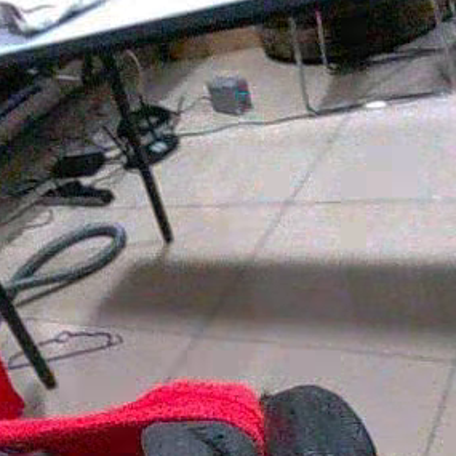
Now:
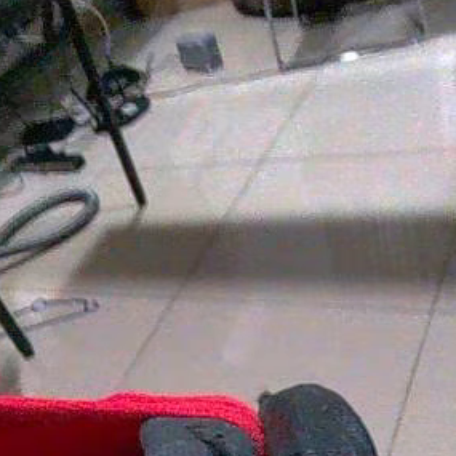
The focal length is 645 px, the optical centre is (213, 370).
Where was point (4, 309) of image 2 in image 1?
[28, 338]
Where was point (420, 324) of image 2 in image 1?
[443, 371]
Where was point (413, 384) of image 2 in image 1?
[435, 433]
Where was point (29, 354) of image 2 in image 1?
[52, 385]
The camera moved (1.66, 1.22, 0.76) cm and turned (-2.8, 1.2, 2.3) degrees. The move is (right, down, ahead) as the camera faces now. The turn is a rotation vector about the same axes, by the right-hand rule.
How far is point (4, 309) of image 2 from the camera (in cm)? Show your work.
In image 1: (28, 338)
Lens distortion: small
Corrected for the turn = (28, 338) rotated by (2.8, -1.2, -2.3) degrees = (11, 314)
Parallax in x = 11 - 4 = 7 px, too small to triangulate
Estimated depth: about 131.4 cm
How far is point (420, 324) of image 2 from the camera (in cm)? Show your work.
In image 1: (443, 371)
Lens distortion: small
Corrected for the turn = (443, 371) rotated by (2.8, -1.2, -2.3) degrees = (427, 331)
Parallax in x = 427 - 420 = 7 px, too small to triangulate
Estimated depth: about 112.7 cm
